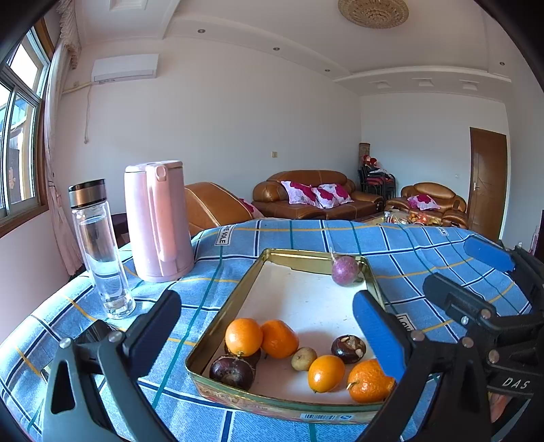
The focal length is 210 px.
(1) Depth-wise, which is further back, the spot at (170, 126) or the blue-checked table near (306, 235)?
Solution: The spot at (170, 126).
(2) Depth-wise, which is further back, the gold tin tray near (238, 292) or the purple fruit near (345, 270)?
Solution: The purple fruit.
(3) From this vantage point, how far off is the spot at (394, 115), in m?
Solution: Roughly 3.225 meters.
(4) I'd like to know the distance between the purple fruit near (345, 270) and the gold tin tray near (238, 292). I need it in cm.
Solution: Roughly 17.6 centimeters.
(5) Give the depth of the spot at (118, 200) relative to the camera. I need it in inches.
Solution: Roughly 72.7 inches.
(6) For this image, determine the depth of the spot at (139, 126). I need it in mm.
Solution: Roughly 1752 millimeters.
